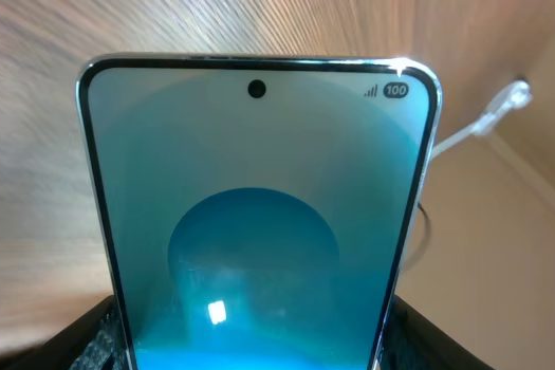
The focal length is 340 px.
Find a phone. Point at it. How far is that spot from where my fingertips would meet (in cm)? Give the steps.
Where the fingertips would meet: pixel (251, 312), depth ~ 9.5 cm
Phone: pixel (258, 153), depth ~ 7.0 cm
Ahead = object depth - fingertip depth = 7.0 - 9.5 = -2.5 cm
Right of the fingertips ~ 0.2 cm
Down from the fingertips ~ -4.1 cm
Distance = sqrt(ahead**2 + right**2 + down**2) = sqrt((-2.5)**2 + 0.2**2 + (-4.1)**2) = 4.8 cm
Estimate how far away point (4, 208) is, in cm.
17.9
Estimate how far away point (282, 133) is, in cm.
6.8
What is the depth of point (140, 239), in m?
0.079
